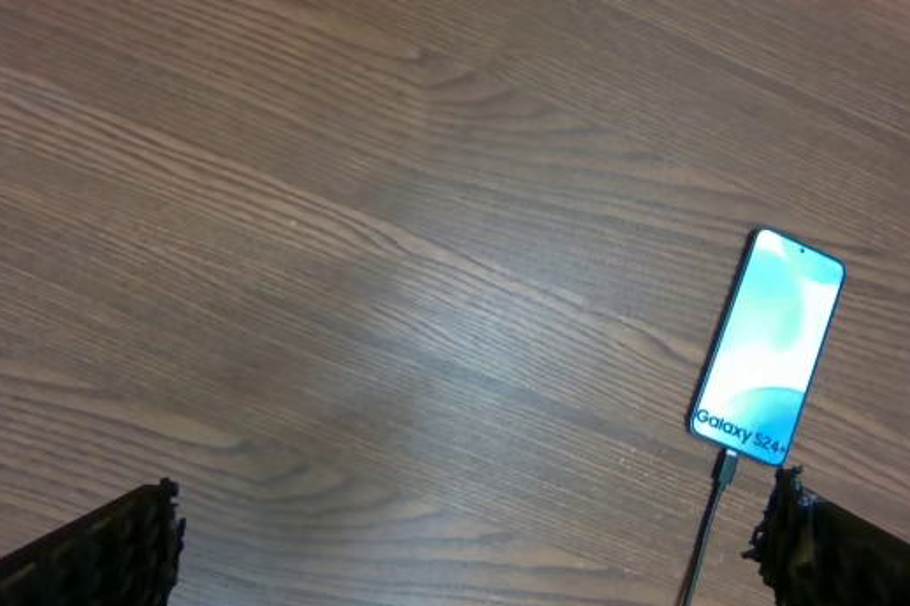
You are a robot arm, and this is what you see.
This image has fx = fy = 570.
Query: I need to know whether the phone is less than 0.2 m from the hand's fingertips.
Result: No
